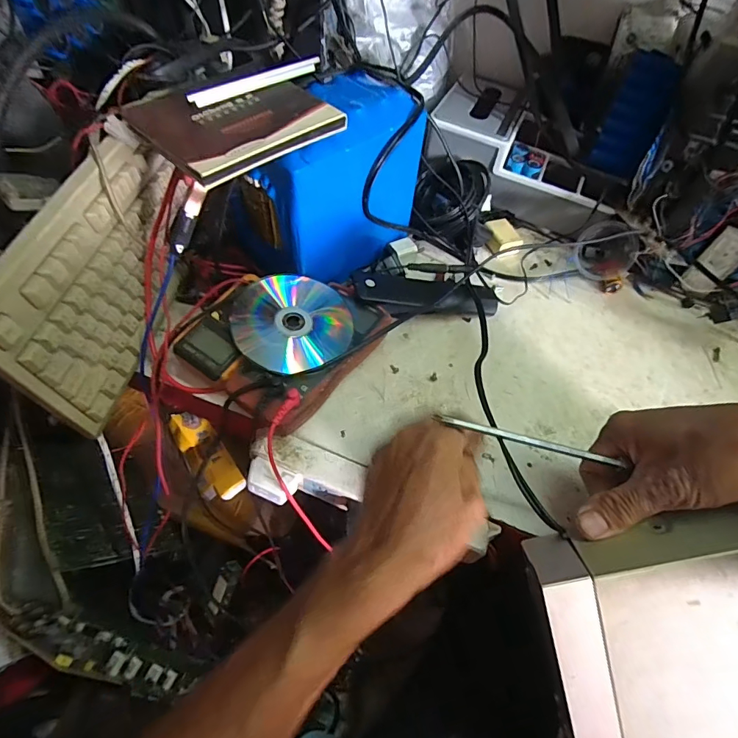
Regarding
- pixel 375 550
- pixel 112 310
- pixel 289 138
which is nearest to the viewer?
pixel 375 550

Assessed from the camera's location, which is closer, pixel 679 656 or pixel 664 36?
pixel 679 656

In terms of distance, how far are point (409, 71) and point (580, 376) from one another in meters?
0.447

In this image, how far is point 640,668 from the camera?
0.282m

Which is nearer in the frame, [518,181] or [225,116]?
[225,116]

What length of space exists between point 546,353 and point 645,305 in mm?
165

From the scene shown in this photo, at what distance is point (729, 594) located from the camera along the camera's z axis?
0.871 feet

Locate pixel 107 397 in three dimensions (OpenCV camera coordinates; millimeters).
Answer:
(-229, 25, 383)

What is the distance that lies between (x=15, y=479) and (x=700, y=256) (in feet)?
2.730

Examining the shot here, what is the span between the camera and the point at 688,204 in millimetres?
478

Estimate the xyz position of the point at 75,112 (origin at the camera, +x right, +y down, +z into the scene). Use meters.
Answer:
(-0.331, -0.289, 0.492)

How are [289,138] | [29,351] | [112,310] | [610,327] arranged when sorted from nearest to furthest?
[29,351] → [289,138] → [112,310] → [610,327]

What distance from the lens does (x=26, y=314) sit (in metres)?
0.303

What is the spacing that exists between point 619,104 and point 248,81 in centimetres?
43.3

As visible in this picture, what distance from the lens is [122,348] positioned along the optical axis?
1.295 ft

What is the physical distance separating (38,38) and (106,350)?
1.136 feet

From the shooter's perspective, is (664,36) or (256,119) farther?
(664,36)

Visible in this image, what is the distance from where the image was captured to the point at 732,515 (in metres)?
0.277

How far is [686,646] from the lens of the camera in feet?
0.911

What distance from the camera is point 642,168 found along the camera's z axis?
0.486 m

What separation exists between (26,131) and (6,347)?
27.4 centimetres

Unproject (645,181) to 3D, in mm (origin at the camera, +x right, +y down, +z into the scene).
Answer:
(311, -210, 491)

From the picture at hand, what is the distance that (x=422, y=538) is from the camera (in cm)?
27.2
